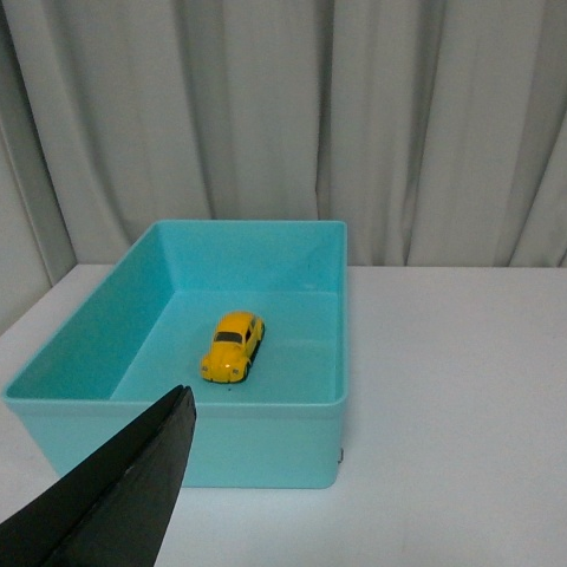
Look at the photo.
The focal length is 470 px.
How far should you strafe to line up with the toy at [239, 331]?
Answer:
left by 10.3cm
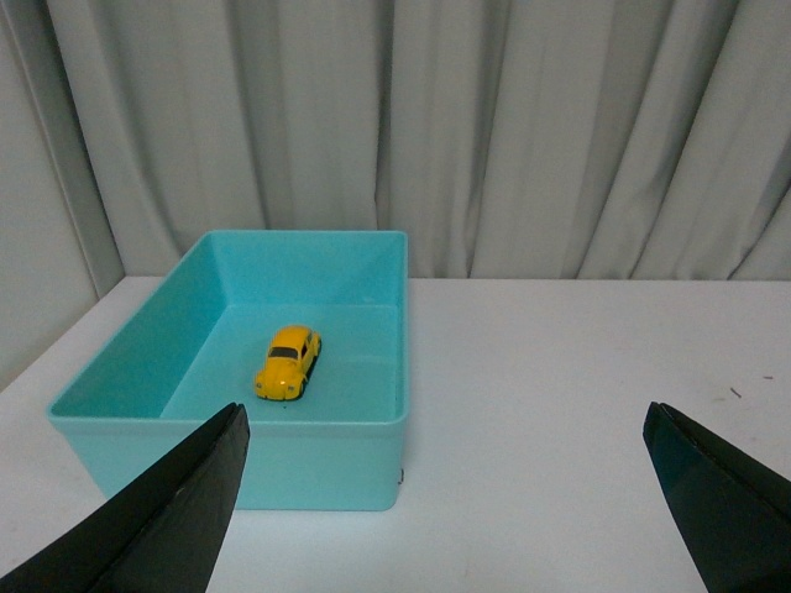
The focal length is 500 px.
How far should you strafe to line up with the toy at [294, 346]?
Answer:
left by 10.4cm
